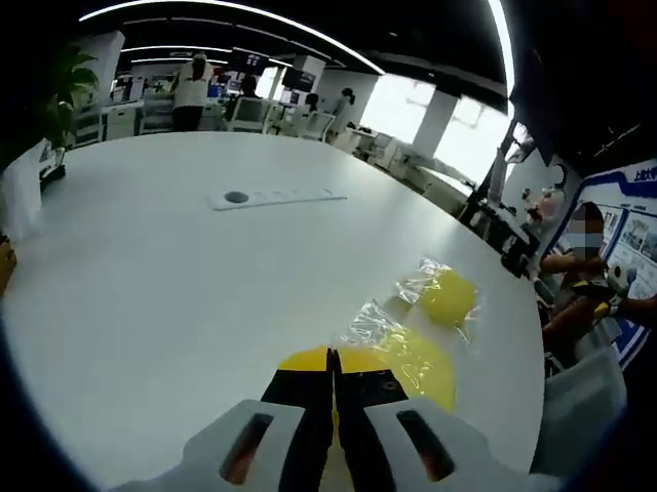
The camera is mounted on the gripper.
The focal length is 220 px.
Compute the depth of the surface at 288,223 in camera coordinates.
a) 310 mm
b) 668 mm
a)

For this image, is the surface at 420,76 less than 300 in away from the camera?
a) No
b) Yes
b)

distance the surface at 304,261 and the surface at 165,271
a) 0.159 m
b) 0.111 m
a)

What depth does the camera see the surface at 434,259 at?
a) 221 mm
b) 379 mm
b)

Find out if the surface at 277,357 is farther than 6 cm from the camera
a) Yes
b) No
a)

